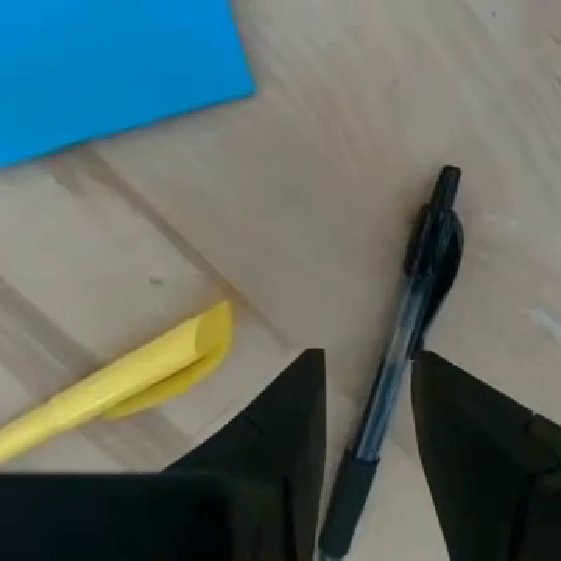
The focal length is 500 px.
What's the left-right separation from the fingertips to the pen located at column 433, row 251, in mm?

21 mm to the right or so.

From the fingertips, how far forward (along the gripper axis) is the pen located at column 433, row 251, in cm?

That'd be 3.4 cm.

